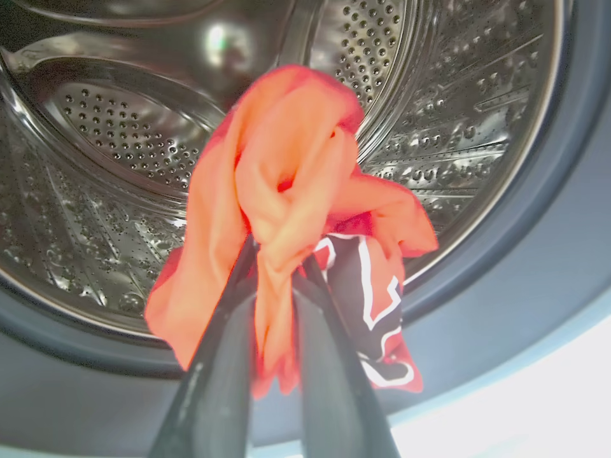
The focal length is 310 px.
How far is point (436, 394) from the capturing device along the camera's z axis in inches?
8.43

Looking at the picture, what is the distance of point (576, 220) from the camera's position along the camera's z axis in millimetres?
178

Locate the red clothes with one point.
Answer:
(285, 165)

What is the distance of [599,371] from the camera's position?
0.720 feet

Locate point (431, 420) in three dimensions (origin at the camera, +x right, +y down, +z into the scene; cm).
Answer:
(9.6, 14.6, 24.5)

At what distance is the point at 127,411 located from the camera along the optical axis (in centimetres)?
17.2

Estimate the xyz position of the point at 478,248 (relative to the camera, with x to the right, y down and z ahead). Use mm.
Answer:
(131, 15, 245)

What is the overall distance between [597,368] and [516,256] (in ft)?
0.318

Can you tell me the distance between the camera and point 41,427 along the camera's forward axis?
0.437 ft

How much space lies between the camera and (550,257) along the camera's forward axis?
19.5 centimetres

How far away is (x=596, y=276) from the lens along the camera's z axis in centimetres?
16.8

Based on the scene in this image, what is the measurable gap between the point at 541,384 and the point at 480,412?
50mm

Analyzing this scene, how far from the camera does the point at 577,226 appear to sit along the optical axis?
0.177m
